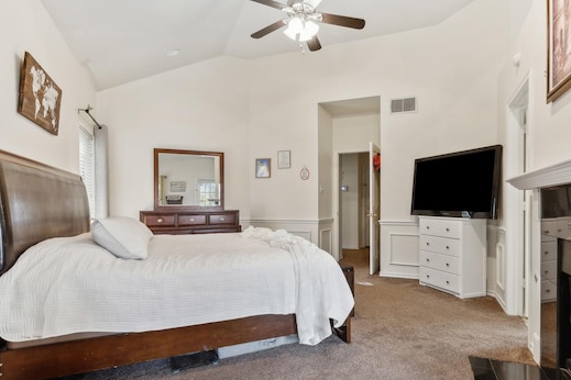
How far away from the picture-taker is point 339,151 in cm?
582

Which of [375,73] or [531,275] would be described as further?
[375,73]

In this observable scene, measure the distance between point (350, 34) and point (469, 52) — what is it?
1.60 m

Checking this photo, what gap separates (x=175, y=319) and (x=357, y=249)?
5875 mm

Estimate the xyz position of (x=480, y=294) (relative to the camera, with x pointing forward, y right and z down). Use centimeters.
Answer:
(357, 216, 117)

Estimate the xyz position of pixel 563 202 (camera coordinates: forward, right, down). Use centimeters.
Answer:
(165, 145, 7)

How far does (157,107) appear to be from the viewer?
5.01 metres

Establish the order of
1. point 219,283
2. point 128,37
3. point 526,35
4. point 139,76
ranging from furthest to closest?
point 139,76 → point 128,37 → point 526,35 → point 219,283

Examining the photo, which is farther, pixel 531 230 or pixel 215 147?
pixel 215 147

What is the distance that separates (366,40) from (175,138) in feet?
10.5

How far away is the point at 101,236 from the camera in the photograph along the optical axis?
6.90 ft

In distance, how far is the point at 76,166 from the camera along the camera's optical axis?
3.63m

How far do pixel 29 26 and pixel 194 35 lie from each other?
208 cm

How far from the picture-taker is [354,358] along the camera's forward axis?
2.18 metres

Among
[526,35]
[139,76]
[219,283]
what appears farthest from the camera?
[139,76]

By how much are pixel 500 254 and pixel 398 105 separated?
92.2 inches

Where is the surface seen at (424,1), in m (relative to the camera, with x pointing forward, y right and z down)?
(3.86, 1.66, -2.25)

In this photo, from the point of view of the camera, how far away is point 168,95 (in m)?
5.07

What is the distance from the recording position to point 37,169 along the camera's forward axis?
232 centimetres

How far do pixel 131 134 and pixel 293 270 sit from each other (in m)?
3.77

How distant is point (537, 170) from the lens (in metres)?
1.71

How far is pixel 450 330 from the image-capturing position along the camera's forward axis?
8.64ft

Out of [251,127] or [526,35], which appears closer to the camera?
[526,35]
